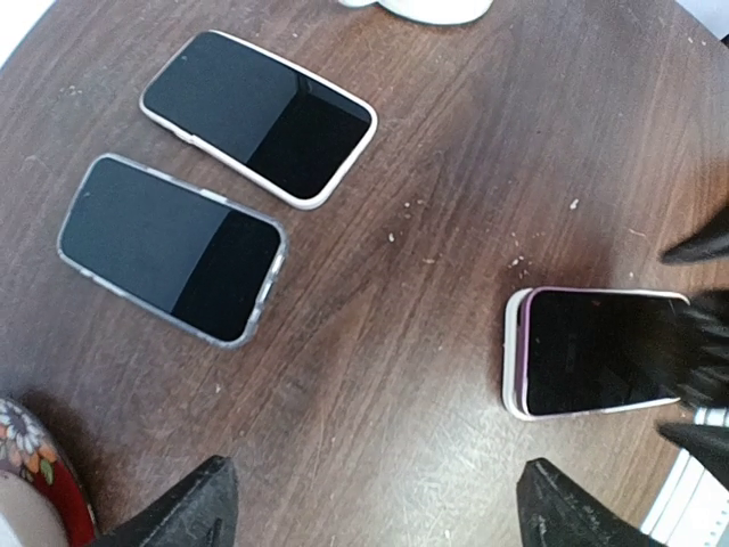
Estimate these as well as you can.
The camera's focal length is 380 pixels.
Q1. To point the jaws dead-on at the white phone case near (302, 204), how much should they move horizontally and vertically in the gripper frame?
A1. 0.042 m to the left, then 0.043 m up.

Q2. Moving forward 0.2 m along where it's aimed, does the hand stay short of the white phone case near (302, 204)? (Y/N)
A2. N.

Q3. Check: the white mug near (449, 14) lies to the left of the end effector? (Y/N)
A3. N.

Q4. How far do you have to raise or lower the gripper, in its own frame, to point straight at the white mug near (449, 14)?
A4. 0.170 m up.

Q5. Along the direction of approach, how far does the white mug near (449, 14) lie ahead of the tips?
A5. Roughly 0.219 m.

